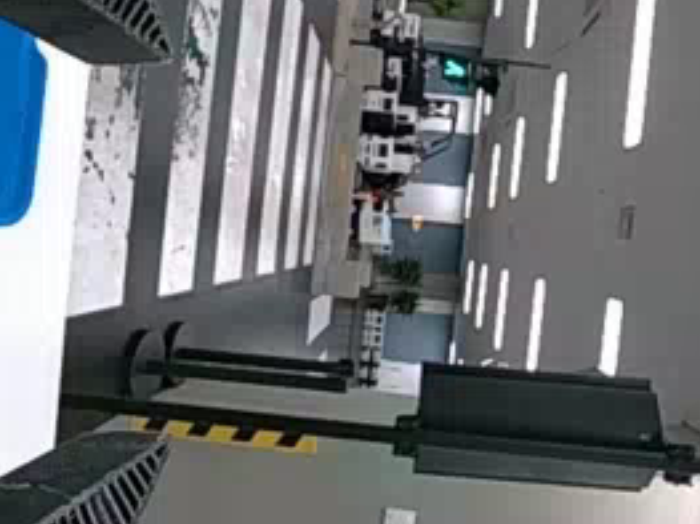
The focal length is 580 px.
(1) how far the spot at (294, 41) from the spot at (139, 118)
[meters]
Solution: around 2.61 metres
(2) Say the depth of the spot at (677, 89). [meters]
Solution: around 3.38 metres
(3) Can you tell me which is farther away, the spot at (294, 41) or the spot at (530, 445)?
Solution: the spot at (294, 41)
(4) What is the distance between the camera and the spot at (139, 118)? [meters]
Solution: around 2.26 metres
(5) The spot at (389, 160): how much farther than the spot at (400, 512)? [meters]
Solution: around 6.64 metres
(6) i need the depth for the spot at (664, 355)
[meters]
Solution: around 3.29 metres
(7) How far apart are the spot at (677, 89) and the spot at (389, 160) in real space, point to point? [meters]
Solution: around 5.76 metres
